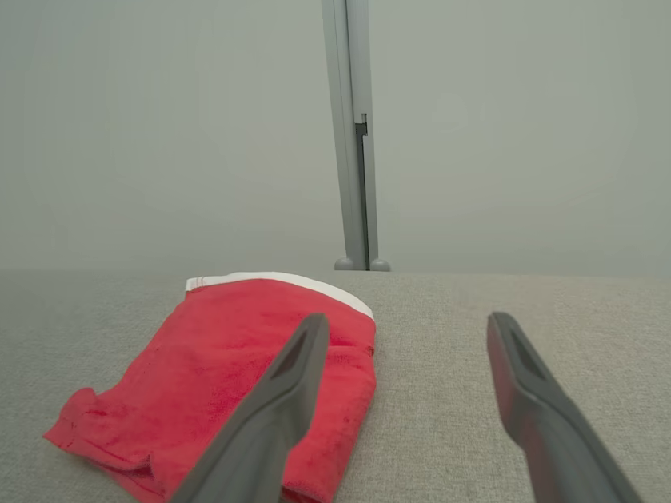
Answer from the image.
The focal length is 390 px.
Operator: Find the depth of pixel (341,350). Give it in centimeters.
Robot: roughly 24 centimeters
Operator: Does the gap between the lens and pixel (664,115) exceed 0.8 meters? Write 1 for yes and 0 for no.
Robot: 0
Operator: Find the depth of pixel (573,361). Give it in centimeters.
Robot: roughly 24 centimeters
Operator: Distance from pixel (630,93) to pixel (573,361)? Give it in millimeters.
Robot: roughly 515 millimeters
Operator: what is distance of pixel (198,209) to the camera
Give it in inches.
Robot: roughly 32 inches
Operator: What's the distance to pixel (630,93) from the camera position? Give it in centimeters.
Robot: roughly 54 centimeters
